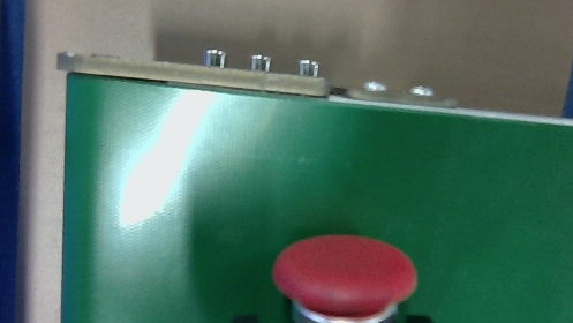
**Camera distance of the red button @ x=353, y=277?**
Looks like 14.1 centimetres.

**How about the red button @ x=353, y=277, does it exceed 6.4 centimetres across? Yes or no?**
no

